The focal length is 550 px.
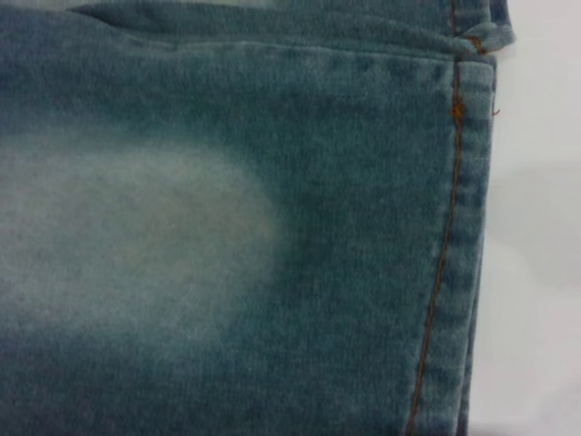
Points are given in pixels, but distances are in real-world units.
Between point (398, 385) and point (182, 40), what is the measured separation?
0.168 metres

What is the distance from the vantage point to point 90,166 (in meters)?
0.233

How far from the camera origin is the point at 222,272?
218 mm

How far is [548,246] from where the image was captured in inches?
8.33

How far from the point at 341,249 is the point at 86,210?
107 mm

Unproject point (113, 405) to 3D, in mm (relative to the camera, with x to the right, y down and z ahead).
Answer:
(-69, 70, 208)

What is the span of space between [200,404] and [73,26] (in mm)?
166

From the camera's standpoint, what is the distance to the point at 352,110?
0.220 metres

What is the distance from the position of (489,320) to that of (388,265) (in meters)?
0.042

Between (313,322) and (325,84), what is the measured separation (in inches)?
3.73

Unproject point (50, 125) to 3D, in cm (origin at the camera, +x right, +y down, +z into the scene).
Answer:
(-10.5, -4.0, 23.7)

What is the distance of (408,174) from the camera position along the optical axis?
0.216 meters

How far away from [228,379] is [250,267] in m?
0.043

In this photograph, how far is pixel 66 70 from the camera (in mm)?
235

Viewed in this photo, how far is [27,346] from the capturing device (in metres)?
0.217

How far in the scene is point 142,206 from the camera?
22.8cm

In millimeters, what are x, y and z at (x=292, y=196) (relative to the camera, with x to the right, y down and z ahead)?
(-2, -9, 222)

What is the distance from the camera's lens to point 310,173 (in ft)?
0.733
